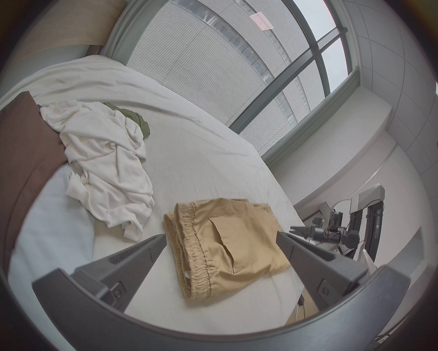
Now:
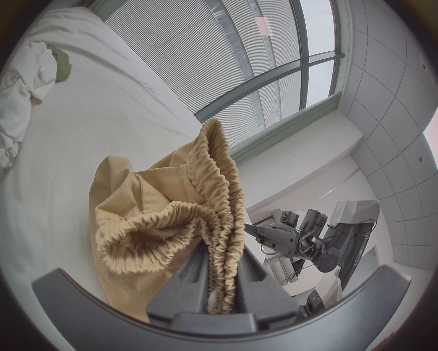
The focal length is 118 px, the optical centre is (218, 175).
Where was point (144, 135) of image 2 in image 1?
[218, 165]
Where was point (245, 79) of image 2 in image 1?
[267, 82]
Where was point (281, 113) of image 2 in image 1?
[309, 105]
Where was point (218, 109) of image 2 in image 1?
[251, 117]
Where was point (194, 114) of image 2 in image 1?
[230, 126]
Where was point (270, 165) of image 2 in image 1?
[310, 158]
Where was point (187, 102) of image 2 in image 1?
[221, 117]
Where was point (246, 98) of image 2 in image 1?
[273, 101]
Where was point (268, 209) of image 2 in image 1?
[315, 203]
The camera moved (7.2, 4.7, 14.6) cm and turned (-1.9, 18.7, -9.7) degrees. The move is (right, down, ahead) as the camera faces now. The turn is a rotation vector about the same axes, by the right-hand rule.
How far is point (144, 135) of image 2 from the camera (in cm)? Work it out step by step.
Same point in image 1: (218, 165)
Lens distortion: too large to triangulate
Depth by eye ≈ 29.6 cm
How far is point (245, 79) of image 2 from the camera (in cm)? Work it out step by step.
Same point in image 1: (267, 82)
Lens distortion: too large to triangulate
Depth by eye ≈ 110.3 cm
